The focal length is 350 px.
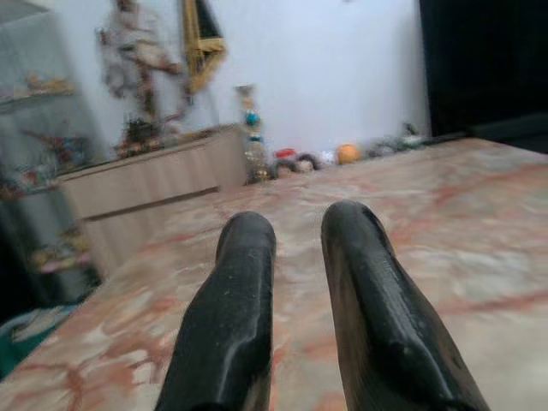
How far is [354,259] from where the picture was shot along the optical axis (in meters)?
0.076

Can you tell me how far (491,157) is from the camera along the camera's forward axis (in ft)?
2.634

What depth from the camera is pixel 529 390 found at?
24.1cm

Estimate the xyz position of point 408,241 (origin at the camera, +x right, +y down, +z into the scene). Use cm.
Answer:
(18.5, 4.8, 48.7)

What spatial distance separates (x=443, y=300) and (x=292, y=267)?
0.206 meters

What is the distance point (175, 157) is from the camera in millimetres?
1163

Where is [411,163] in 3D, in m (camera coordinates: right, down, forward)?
(0.344, -0.113, 0.886)

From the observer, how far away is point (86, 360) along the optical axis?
401 mm

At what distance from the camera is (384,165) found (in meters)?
0.921

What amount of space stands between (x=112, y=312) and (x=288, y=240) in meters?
0.290

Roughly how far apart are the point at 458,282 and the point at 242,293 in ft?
1.216

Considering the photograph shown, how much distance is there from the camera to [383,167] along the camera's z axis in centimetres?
90.7

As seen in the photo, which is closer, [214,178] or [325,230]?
[325,230]

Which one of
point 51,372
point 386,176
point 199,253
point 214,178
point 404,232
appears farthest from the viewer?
point 214,178

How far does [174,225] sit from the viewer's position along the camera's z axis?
84.9cm

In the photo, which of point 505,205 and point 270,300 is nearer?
point 270,300

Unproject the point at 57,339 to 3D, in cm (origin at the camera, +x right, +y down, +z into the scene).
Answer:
(-29.0, 17.5, 46.1)

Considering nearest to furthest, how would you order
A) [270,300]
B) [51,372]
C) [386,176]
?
[270,300]
[51,372]
[386,176]

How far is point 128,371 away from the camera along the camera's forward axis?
36.4cm

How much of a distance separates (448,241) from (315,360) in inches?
10.26

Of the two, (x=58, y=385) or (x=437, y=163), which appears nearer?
(x=58, y=385)

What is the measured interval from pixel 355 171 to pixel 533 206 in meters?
0.465

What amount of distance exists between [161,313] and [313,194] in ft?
1.511
